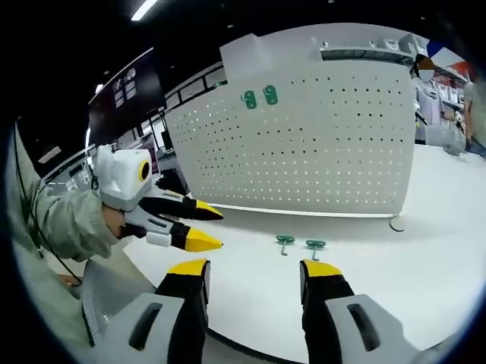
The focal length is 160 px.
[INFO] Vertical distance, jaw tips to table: 17.5 cm
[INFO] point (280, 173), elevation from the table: 12.5 cm
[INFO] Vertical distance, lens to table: 28.1 cm
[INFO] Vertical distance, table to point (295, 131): 22.5 cm
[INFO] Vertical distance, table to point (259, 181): 10.4 cm
